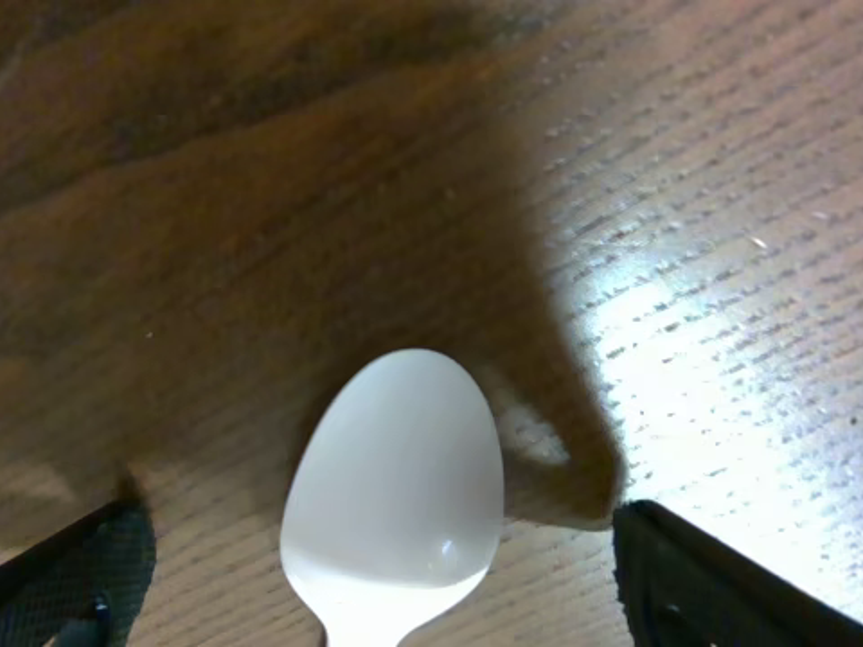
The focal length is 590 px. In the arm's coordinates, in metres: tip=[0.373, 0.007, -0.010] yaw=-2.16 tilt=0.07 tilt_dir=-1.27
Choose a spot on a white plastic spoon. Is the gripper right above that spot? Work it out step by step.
White plastic spoon: pixel (394, 486)
Going straight down, the gripper lands at: (368, 530)
Gap right in the image ≈ 0.004 m
Gap up in the image ≈ 0.011 m
Image right, in the arm's axes = (cos(yaw), sin(yaw)) = (cos(-2.16), sin(-2.16)) = (-0.556, -0.831)
Image up, in the arm's axes = (-sin(yaw), cos(yaw)) = (0.831, -0.556)
Move = gap right · image right + gap up · image up = 0.004 · (-0.556, -0.831) + 0.011 · (0.831, -0.556) = (0.007, -0.009) m
Target = tip + move = (0.373, 0.007) + (0.007, -0.009) = (0.380, -0.002) m
Distance to move = √(0.007² + (-0.009)²) = 0.011 m
Lined up (within 0.02 m)? 0.011 < 0.02, so yes
